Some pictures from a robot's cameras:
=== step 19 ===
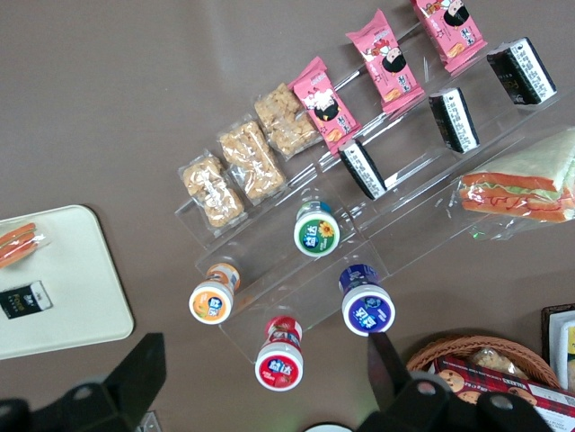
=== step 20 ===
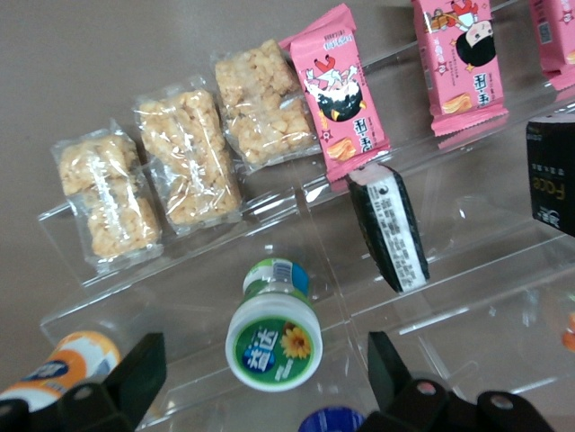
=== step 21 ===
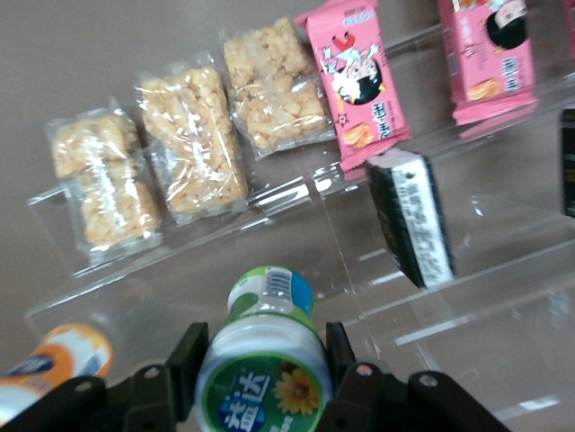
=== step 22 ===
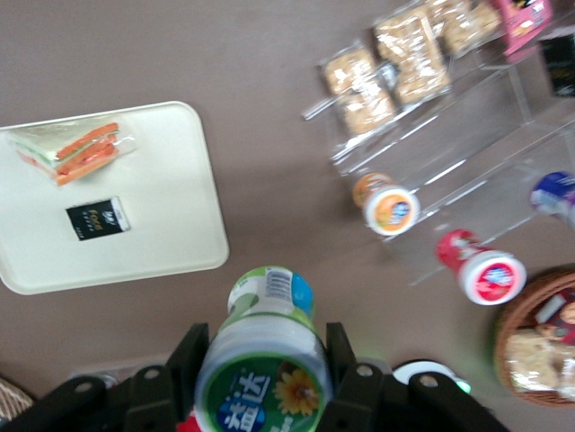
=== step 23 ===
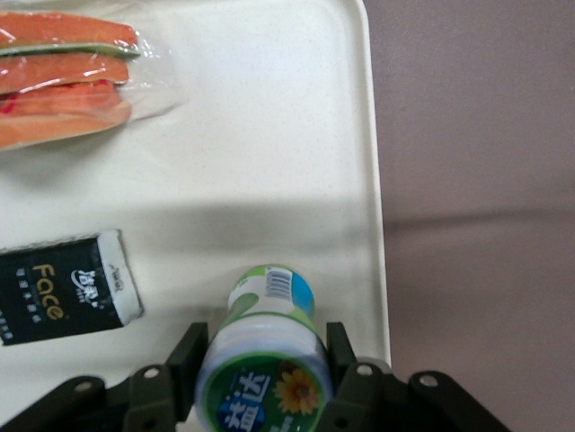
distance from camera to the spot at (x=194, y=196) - 20.3 cm
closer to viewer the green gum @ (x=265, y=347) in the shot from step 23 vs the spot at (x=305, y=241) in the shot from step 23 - the green gum @ (x=265, y=347) in the shot from step 23
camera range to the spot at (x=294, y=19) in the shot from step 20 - 30.9 cm
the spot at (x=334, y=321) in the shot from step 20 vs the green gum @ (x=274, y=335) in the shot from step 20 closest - the green gum @ (x=274, y=335) in the shot from step 20
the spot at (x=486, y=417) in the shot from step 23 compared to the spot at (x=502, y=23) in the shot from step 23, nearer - the spot at (x=486, y=417) in the shot from step 23
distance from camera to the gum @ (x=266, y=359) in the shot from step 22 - 12.8 cm
